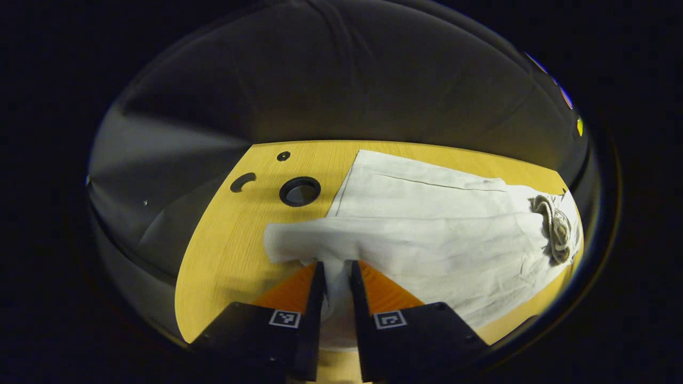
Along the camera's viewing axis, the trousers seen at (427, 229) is 155 mm out.
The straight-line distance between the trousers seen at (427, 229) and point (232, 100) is 320 mm.
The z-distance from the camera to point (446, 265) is 125 mm.
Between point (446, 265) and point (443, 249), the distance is 20 mm.
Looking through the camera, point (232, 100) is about 177 mm away.
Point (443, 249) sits 137 mm from the camera.
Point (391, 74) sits 155 mm from the camera.
